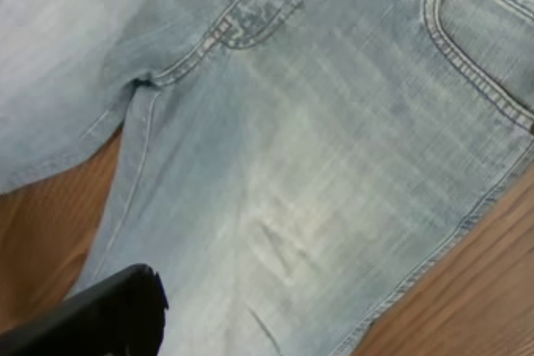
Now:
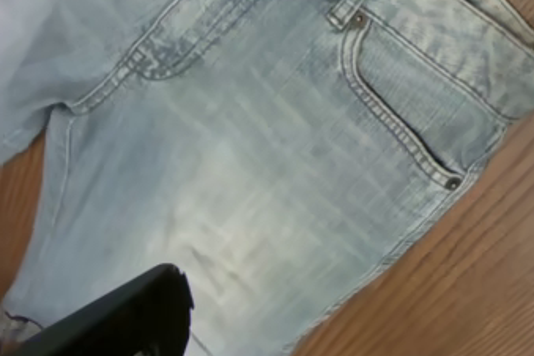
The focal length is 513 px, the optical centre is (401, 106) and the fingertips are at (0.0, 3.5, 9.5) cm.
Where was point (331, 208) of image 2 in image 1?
[409, 168]
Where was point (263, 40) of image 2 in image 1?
out of view
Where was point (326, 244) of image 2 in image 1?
[402, 211]
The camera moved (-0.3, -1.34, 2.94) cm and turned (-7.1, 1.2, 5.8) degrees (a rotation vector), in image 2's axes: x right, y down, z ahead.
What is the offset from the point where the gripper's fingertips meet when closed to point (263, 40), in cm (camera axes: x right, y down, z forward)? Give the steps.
Match in image 1: out of view, so can't triangulate
Depth ≈ 32.7 cm
Right of the camera = (x − centre x) × depth / focal length = (263 − 401) × 32.7 / 513 = -8.8 cm
Down from the camera = (y − centre y) × depth / focal length = (40 − 106) × 32.7 / 513 = -4.2 cm
Offset = (right, down, depth) − fingertips = (-8.8, -4.2, 32.7) − (0.0, 3.5, 9.5) = (-8.8, -7.7, 23.2) cm
If I closed now, would that point be between the fingertips? no
